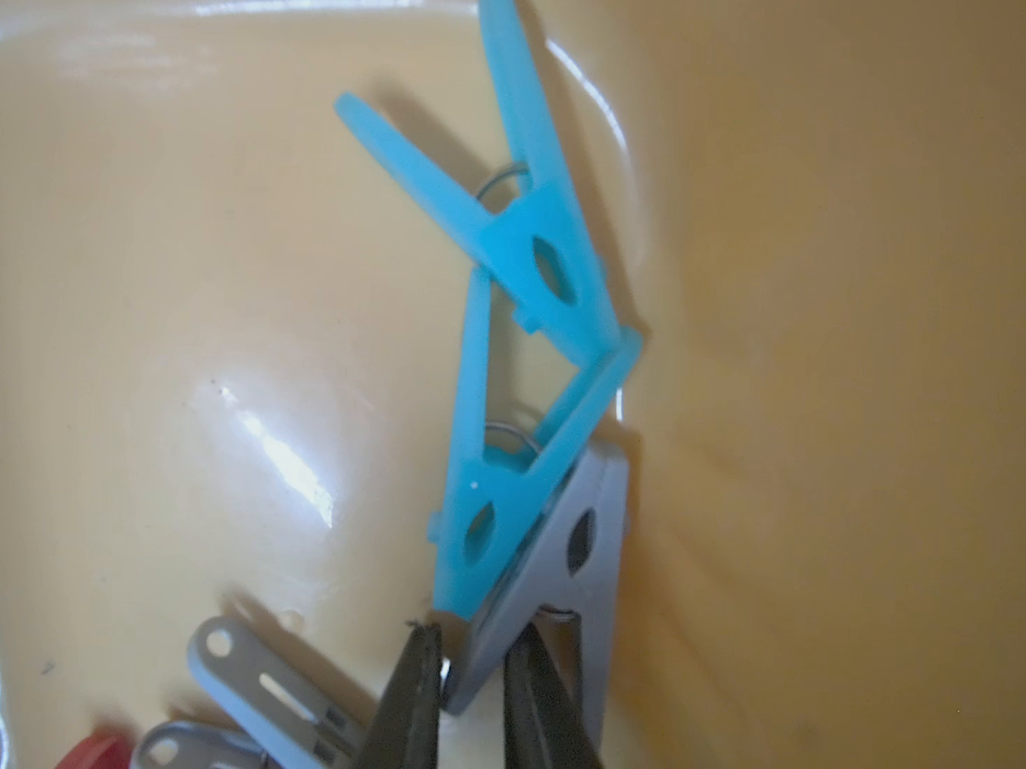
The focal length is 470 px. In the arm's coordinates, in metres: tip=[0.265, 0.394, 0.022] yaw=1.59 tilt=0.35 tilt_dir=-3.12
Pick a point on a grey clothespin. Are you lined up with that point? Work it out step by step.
Grey clothespin: at (577, 547)
Going straight down, the gripper lands at: (474, 644)
Offset right in the picture ~ 0.019 m
Offset up in the picture ~ 0.022 m
Picture right, in the arm's axes = (cos(yaw), sin(yaw)) = (cos(1.59), sin(1.59)) = (-0.019, 1.000)
Picture up, in the arm's axes = (-sin(yaw), cos(yaw)) = (-1.000, -0.019)
Move = offset right * picture right + offset up * picture up = 0.019 * (-0.019, 1.000) + 0.022 * (-1.000, -0.019) = (-0.022, 0.019) m
Target = tip + move = (0.265, 0.394) + (-0.022, 0.019) = (0.243, 0.413) m
Length of the move = sqrt((-0.022)**2 + 0.019**2) = 0.029 m
Lined up (within 0.02 m)? 0.029 >= 0.02, so no
